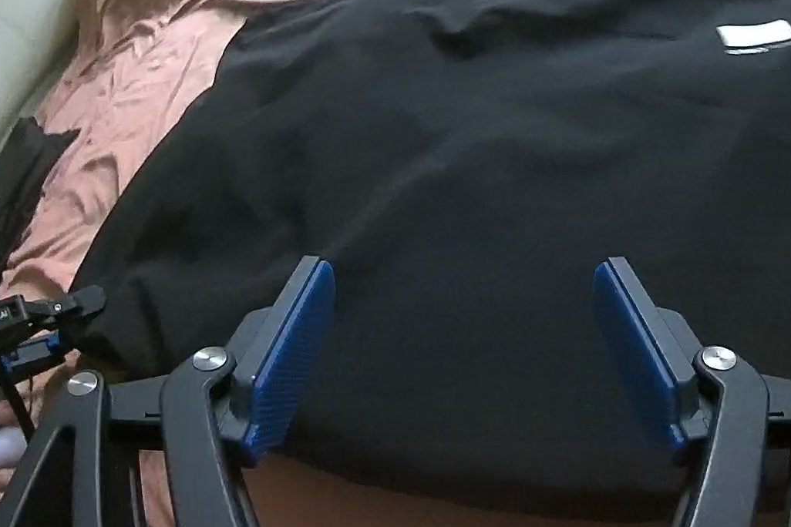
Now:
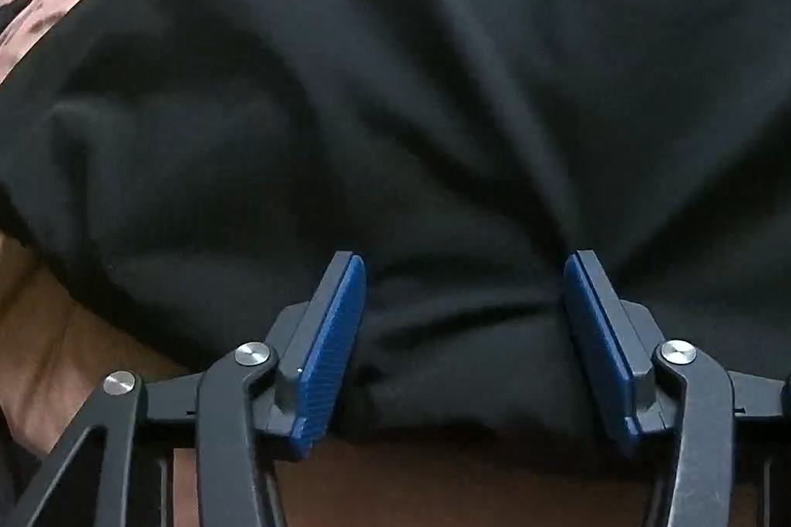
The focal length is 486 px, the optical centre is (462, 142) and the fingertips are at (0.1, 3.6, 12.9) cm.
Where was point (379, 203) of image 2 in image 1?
[385, 319]
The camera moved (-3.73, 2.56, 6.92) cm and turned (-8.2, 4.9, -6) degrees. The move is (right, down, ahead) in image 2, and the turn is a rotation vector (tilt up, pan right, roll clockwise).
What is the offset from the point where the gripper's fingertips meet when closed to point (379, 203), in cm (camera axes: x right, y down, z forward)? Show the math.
Match in image 1: (385, 319)
Lens distortion: too large to triangulate
Estimated depth ≈ 13.2 cm
Right of the camera = (x - centre x) · depth / focal length = (379 - 462) · 13.2 / 486 = -2.3 cm
Down from the camera = (y - centre y) · depth / focal length = (203 - 142) · 13.2 / 486 = 1.7 cm
Offset = (right, down, depth) - fingertips = (-2.3, 1.7, 13.2) - (0.1, 3.6, 12.9) = (-2.4, -1.9, 0.3) cm
Between the fingers? no
